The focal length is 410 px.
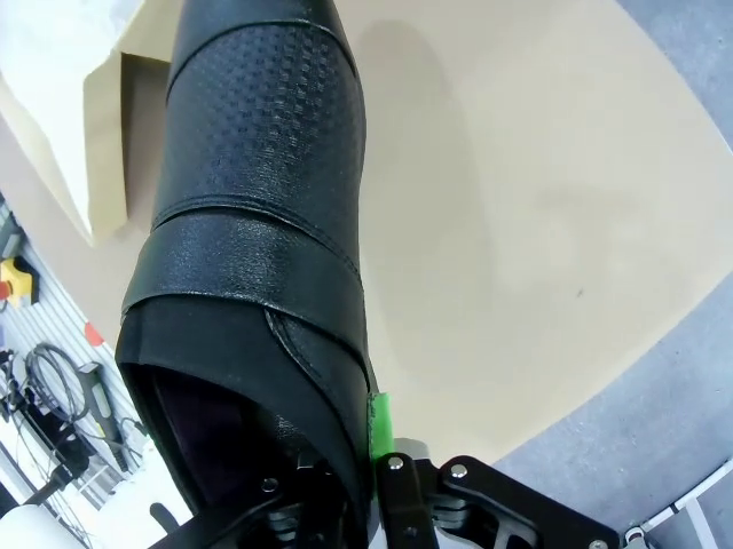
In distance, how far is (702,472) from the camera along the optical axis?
3.856 ft

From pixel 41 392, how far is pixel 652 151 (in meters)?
1.17

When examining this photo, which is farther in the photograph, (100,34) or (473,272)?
(473,272)

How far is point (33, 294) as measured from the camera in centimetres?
63.7

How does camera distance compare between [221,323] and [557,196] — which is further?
[557,196]

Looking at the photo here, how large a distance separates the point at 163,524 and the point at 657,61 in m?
0.71

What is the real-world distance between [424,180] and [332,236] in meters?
0.21

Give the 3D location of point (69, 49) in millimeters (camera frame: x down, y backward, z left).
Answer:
(-168, -209, 214)

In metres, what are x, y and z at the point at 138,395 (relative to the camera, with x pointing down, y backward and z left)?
(0.030, -0.097, 0.061)

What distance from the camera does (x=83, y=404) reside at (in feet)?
2.34

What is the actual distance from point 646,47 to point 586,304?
206mm

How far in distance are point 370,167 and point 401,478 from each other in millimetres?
247

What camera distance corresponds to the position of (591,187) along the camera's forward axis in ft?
0.87

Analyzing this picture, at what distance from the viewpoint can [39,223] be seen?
1.350ft

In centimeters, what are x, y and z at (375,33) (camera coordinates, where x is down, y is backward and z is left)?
(-18.3, -26.7, -0.6)

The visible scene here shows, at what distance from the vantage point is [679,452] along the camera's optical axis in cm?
117.9

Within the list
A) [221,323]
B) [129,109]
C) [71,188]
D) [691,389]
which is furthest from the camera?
[691,389]

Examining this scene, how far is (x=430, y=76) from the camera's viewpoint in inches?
10.59

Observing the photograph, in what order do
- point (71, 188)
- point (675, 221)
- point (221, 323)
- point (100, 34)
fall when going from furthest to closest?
point (71, 188) > point (675, 221) > point (100, 34) > point (221, 323)

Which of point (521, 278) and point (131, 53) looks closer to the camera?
point (131, 53)

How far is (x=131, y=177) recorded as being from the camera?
1.150 ft

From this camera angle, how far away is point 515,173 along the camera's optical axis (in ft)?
0.91

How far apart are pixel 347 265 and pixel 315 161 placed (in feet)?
0.09
